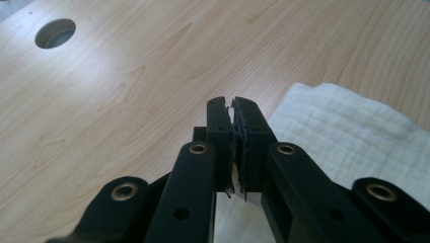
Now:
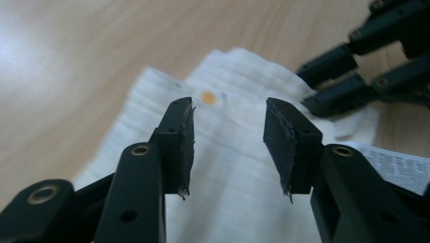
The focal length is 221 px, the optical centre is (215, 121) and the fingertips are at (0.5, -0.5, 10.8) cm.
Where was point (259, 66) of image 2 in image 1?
[354, 103]
